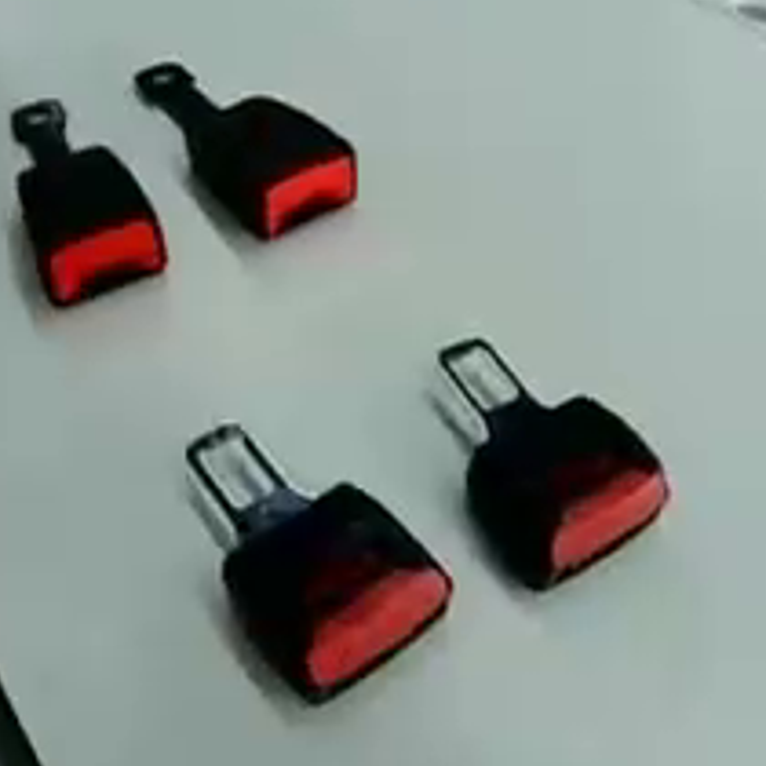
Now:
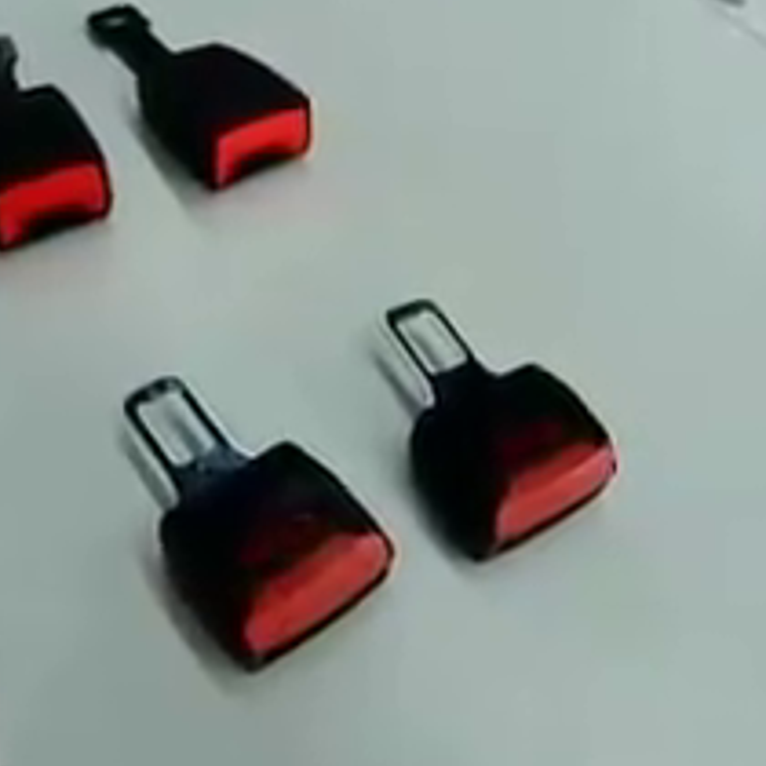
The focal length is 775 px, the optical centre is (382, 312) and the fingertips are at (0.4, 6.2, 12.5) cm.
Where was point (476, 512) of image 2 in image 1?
[532, 543]
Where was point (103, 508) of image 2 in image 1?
[168, 554]
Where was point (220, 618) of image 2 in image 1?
[284, 654]
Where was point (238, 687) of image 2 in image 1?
[302, 721]
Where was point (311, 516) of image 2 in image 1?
[370, 553]
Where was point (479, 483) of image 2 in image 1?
[535, 515]
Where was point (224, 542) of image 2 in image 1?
[286, 582]
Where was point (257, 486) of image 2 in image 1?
[318, 527]
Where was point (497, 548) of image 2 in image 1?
[555, 578]
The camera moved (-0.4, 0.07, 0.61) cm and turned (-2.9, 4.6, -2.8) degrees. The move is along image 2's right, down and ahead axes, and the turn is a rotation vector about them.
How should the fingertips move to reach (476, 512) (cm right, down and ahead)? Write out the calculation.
Match in image 1: (532, 543)
Lens distortion: too large to triangulate
Depth by eye: about 21.6 cm
Right of the camera = (x - centre x) * depth / focal length = (476 - 382) * 21.6 / 775 = 2.6 cm
Down from the camera = (y - centre y) * depth / focal length = (512 - 312) * 21.6 / 775 = 5.6 cm
Offset = (right, down, depth) - fingertips = (2.6, 5.6, 21.6) - (0.4, 6.2, 12.5) = (2.2, -0.6, 9.1) cm
Between the fingers? no
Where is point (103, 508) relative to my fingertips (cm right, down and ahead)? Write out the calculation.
Match in image 1: (168, 554)
Lens distortion: too large to triangulate
Depth by eye: about 21.4 cm
Right of the camera: about -8.2 cm
Down from the camera: about 5.8 cm
Offset = (right, down, depth) - fingertips = (-8.2, 5.8, 21.4) - (0.4, 6.2, 12.5) = (-8.6, -0.4, 8.9) cm
Between the fingers? no
